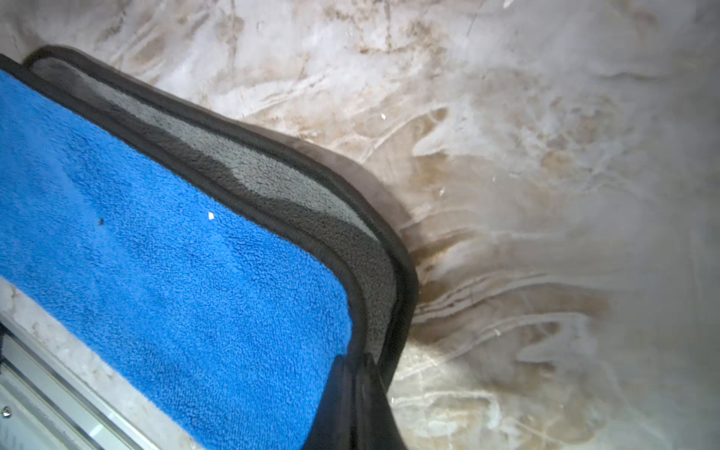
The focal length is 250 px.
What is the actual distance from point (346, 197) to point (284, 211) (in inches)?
1.30

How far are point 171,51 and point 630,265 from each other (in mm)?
234

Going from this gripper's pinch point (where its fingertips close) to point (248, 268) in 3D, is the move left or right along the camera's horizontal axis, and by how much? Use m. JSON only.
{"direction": "left", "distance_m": 0.056}

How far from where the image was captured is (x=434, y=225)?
112mm

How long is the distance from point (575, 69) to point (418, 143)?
5.9 cm

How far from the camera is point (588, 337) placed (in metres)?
0.101

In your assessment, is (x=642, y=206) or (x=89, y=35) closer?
(x=642, y=206)

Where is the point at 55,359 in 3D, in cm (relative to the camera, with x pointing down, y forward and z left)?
(10.2, 20.3, 24.2)

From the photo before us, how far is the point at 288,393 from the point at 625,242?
0.161 metres

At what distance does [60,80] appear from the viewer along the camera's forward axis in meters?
0.155

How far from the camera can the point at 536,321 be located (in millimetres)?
105

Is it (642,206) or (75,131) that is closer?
(642,206)

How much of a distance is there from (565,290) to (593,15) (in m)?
0.095

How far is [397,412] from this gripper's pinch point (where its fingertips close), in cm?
5.3

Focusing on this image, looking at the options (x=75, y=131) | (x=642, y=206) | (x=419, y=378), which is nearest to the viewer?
(x=642, y=206)

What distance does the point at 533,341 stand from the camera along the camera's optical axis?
10.6 cm

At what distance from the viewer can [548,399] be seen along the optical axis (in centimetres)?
10.7

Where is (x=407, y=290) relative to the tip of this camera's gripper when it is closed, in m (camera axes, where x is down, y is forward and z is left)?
(-0.023, 0.018, -0.023)

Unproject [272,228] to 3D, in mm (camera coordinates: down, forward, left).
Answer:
(3, 125, 41)

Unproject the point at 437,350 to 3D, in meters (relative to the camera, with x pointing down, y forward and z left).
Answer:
(0.055, 0.118, -0.039)

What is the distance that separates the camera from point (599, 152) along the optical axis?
93 mm

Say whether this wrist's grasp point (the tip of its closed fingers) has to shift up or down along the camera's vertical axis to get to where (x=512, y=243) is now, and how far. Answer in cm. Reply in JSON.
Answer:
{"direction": "up", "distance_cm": 4.3}

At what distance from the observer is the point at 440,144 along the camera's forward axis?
10.8cm

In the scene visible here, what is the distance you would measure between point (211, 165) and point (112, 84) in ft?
0.271

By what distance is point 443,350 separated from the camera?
117 mm

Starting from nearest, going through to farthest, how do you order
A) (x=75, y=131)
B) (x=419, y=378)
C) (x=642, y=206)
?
(x=642, y=206), (x=419, y=378), (x=75, y=131)

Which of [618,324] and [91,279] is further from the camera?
[91,279]
